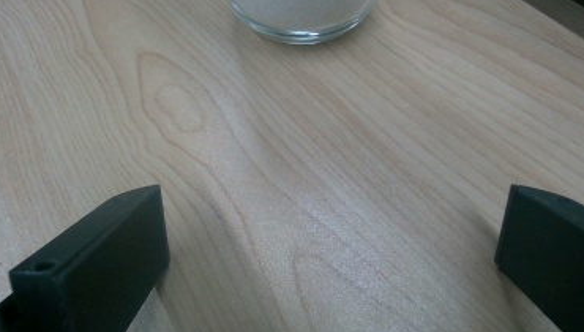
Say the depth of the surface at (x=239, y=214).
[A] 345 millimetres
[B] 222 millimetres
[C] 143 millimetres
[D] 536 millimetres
C
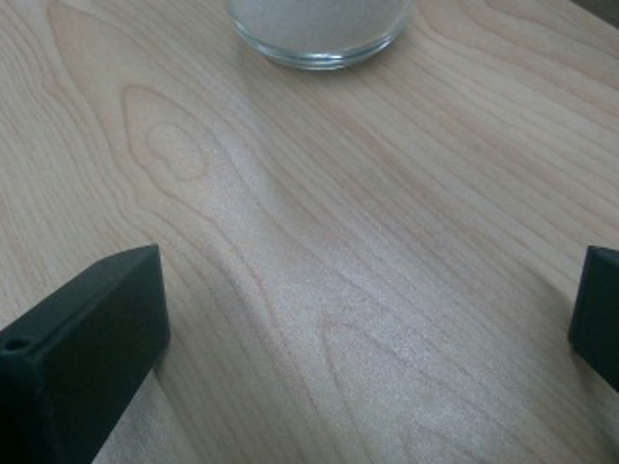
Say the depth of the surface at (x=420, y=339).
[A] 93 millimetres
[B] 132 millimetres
B
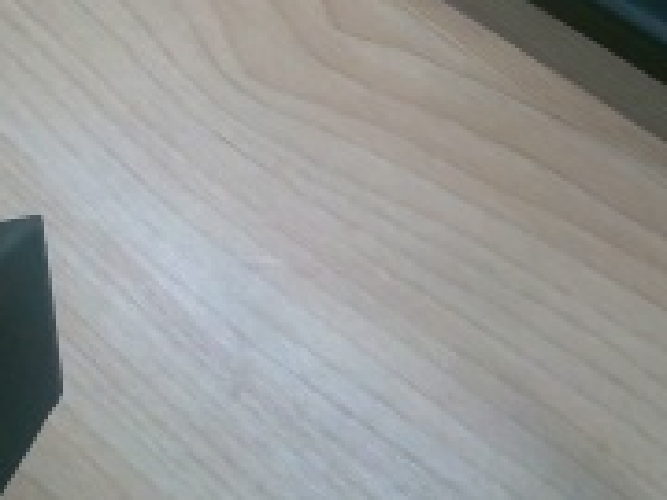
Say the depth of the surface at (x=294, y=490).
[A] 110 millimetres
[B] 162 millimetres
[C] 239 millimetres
B
